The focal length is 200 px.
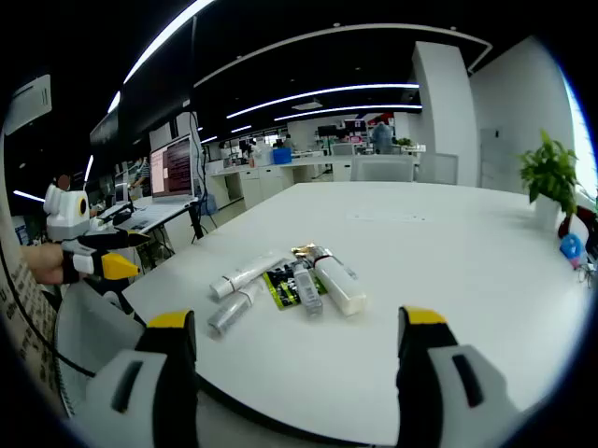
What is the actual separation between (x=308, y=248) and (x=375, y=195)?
512 millimetres

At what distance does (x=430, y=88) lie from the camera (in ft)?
5.238

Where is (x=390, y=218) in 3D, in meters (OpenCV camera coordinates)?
(0.297, -0.015, 0.575)

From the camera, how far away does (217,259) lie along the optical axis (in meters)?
0.490

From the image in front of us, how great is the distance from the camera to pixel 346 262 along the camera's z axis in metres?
0.406

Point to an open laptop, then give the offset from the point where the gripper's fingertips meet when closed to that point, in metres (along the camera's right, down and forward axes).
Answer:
(176,168), offset (-0.462, -0.262, 0.487)

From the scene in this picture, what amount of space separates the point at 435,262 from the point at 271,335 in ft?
1.163

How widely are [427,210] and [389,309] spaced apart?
49.8 centimetres

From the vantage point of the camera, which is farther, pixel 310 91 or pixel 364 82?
pixel 310 91

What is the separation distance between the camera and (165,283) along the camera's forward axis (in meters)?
0.398

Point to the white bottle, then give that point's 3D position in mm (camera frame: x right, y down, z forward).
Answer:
(338, 285), at (65, 96, 290)

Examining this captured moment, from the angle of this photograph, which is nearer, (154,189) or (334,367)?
(334,367)

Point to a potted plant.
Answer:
(547, 173)

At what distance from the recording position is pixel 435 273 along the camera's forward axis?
30.9cm

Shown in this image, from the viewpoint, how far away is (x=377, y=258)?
0.401m

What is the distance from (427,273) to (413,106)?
20.135ft

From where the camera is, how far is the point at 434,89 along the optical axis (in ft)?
5.169

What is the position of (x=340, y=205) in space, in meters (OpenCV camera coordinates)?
(0.173, -0.070, 0.758)

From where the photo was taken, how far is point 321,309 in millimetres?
274

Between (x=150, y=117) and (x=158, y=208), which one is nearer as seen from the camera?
(x=150, y=117)
